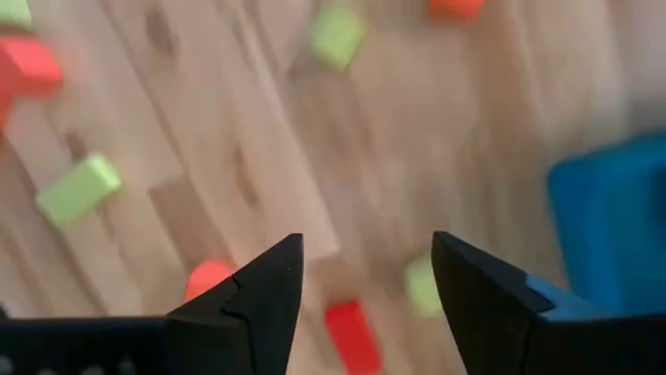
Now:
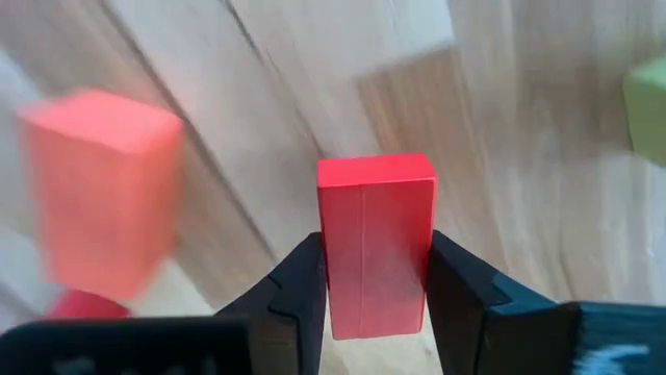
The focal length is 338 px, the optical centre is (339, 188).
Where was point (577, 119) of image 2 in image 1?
[393, 279]
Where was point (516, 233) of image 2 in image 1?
[380, 328]
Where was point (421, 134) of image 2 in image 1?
[332, 282]
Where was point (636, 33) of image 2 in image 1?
[405, 250]
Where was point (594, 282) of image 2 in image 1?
[423, 355]
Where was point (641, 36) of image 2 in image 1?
[407, 251]
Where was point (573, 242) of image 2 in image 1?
[407, 333]
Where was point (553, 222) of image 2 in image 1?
[395, 322]
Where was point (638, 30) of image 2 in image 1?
[406, 249]
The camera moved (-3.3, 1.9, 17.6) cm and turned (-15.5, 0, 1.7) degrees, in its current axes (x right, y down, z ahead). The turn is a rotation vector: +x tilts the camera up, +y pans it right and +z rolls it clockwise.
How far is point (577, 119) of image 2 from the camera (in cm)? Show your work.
Match in image 1: (393, 279)
Lens distortion: small
Corrected for the turn = (393, 279) rotated by (15.5, 0, -1.7) degrees = (392, 184)
Shift in x = 392 − 577 = -185 px
Pixels from centre = 392 − 339 = 53 px
Depth = (focal length × move right − pixels from centre × move ahead) / shift = (338 × (-3.3) − 53 × 17.6) / (-185) = (-1115.4 − 932.8) / (-185) = -2048.2 / (-185) = 11.1 cm
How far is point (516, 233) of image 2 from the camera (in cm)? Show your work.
Match in image 1: (380, 328)
Lens distortion: small
Corrected for the turn = (380, 328) rotated by (15.5, 0, -1.7) degrees = (380, 228)
Shift in x = 380 − 516 = -136 px
Pixels from centre = 380 − 339 = 41 px
Depth = (focal length × move right − pixels from centre × move ahead) / shift = (338 × (-3.3) − 41 × 17.6) / (-136) = (-1115.4 − 721.6) / (-136) = -1837 / (-136) = 13.5 cm
